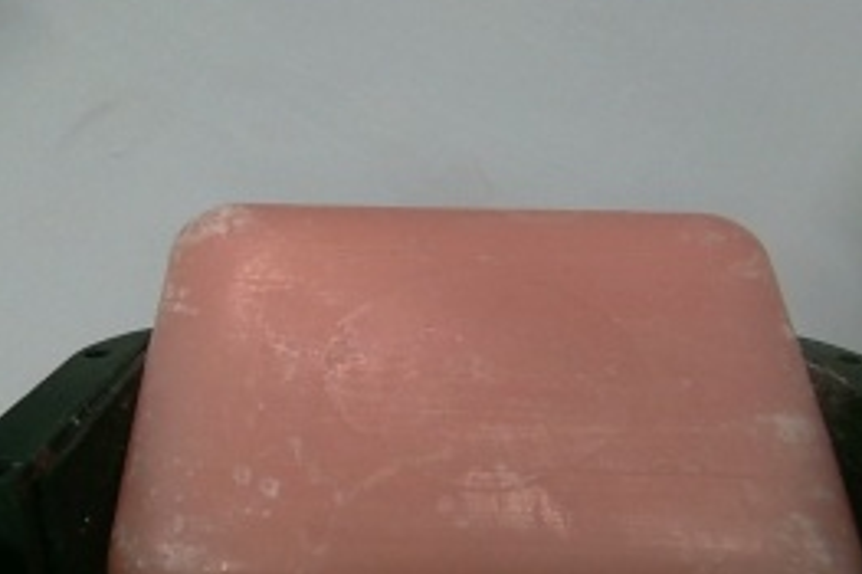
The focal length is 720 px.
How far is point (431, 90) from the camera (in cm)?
18.5
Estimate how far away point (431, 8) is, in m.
0.20
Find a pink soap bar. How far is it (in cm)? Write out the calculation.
Pixel: (483, 451)
Edge pixels: (134, 427), (826, 440)
Span in the image = √((826 - 134)² + (440 - 427)²) = 692 px
True span ≈ 7.1 cm
Depth = focal length · true span / span in the image = 720 · 7.1 / 692 = 7.4 cm
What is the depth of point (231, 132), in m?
0.18
